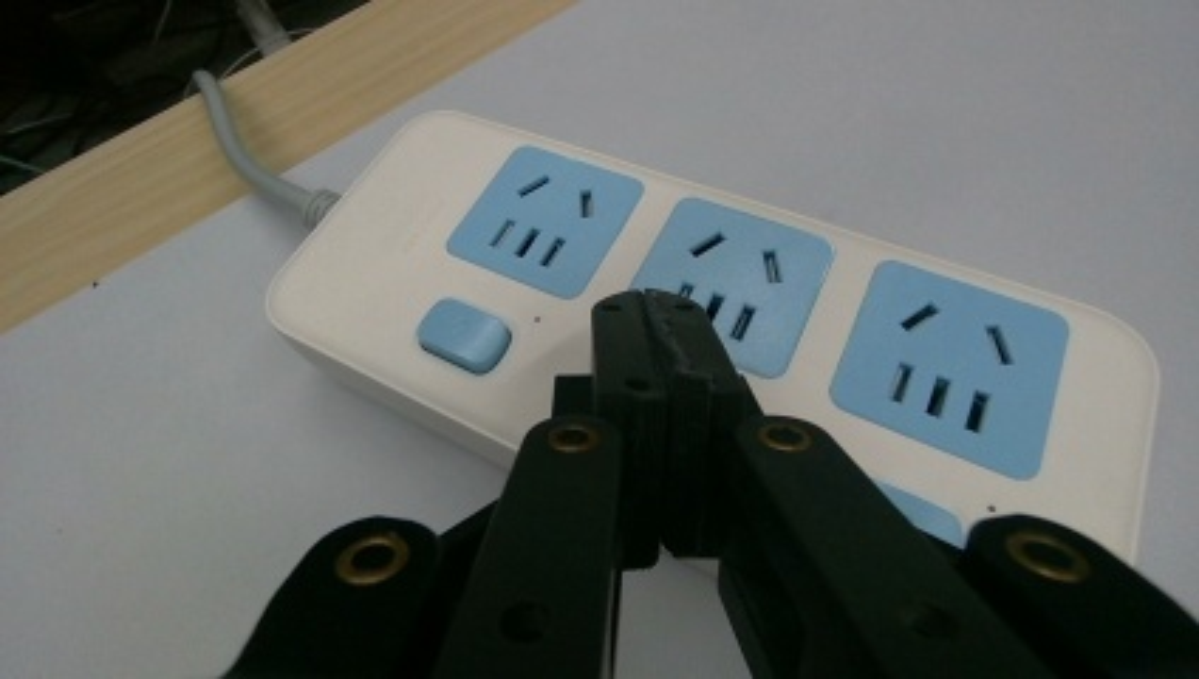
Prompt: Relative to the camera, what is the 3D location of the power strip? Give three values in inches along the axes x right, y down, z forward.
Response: 2.6, 0.3, 4.2

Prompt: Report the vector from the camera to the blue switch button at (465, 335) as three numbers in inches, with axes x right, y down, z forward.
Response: -1.0, 0.0, 4.7

